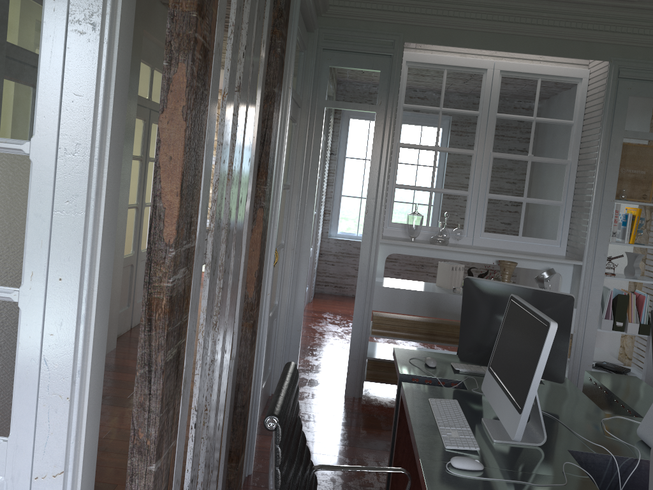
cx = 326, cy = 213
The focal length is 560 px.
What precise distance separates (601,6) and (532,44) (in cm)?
50

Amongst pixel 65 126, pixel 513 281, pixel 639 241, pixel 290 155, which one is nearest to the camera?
pixel 65 126

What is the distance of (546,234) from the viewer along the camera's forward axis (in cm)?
448

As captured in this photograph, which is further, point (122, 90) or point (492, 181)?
point (492, 181)

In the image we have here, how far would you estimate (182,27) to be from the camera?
130cm

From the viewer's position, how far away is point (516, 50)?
407cm

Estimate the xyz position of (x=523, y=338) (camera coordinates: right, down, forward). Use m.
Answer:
(0.71, 0.45, 2.03)

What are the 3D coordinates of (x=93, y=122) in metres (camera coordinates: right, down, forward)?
(-0.66, -0.26, 1.59)

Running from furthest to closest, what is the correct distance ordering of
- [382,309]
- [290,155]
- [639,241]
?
[639,241] → [382,309] → [290,155]

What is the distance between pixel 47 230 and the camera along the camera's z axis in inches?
63.9

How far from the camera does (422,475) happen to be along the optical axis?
1.74 m

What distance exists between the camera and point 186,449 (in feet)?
10.5

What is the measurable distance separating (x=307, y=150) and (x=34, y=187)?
2669mm

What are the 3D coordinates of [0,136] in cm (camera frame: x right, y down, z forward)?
(-94, -22, 163)

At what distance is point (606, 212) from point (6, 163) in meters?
3.85

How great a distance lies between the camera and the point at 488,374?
230 cm

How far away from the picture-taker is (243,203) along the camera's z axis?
2334 mm

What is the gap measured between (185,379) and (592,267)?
3.37m

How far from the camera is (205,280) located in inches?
73.9

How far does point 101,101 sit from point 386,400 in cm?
334

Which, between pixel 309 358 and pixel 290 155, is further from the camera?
pixel 309 358

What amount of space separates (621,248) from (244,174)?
4.09 meters

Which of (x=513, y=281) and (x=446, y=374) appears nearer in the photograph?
(x=446, y=374)
